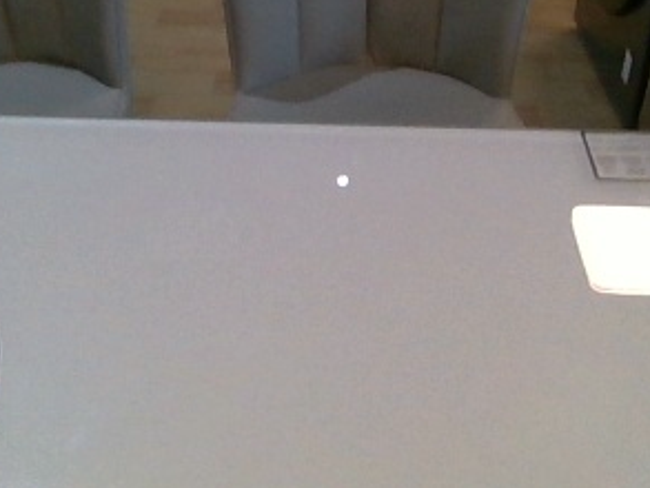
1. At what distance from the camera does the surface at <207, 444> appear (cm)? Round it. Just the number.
53
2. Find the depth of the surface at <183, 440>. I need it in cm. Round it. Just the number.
54
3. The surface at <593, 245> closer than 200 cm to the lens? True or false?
True
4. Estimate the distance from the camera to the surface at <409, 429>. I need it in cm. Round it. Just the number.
55
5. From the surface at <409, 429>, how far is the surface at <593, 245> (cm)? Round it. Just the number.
24
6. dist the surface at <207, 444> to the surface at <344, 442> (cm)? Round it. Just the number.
8
